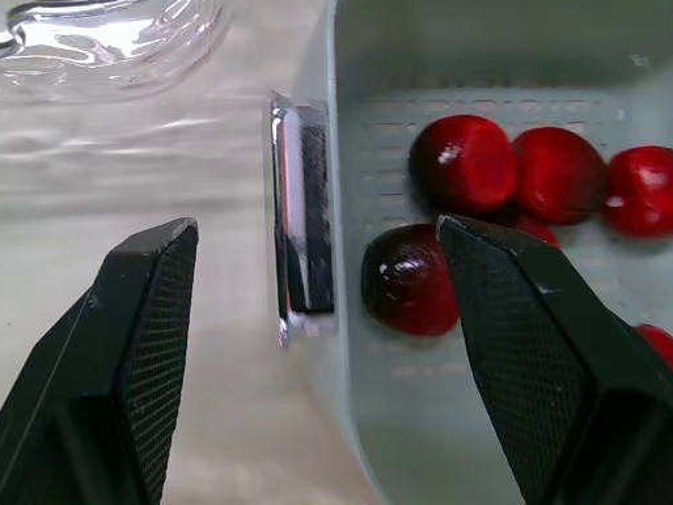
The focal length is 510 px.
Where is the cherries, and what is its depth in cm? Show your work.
Pixel: (465, 166)
Endpoints: (414, 176), (515, 155)
Apparent size = √((515 − 414)² + (176 − 155)²) = 103 px
Real size ≈ 3.0 cm
Depth = focal length × real size ÷ apparent size = 510 × 3.0 ÷ 103 = 14.9 cm
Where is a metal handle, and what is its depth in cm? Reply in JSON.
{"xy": [303, 221], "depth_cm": 9.4}
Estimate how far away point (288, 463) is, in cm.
14.6
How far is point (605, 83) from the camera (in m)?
0.174
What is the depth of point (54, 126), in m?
0.154
